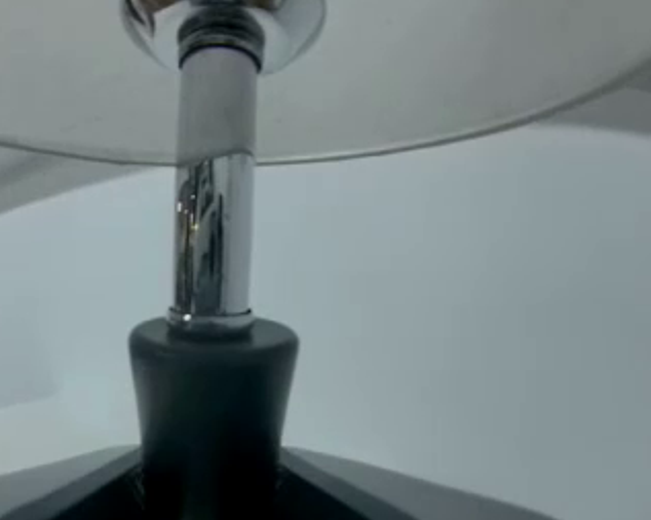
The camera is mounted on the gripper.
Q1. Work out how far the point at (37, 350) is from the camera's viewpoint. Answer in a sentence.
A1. The camera is 55.9 cm from the point at (37, 350).

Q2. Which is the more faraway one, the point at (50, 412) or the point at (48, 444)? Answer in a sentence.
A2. I'd go with the point at (50, 412).

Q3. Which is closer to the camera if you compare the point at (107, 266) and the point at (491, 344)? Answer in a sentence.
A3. The point at (491, 344) sits closer.

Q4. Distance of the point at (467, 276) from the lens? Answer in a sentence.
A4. The camera is 45.4 cm from the point at (467, 276).

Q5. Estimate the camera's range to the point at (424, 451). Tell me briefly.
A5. About 42.3 cm.

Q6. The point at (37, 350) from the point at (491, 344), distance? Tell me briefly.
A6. ~99.9 cm

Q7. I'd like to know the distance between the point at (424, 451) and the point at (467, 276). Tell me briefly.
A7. 25.4 cm or so.

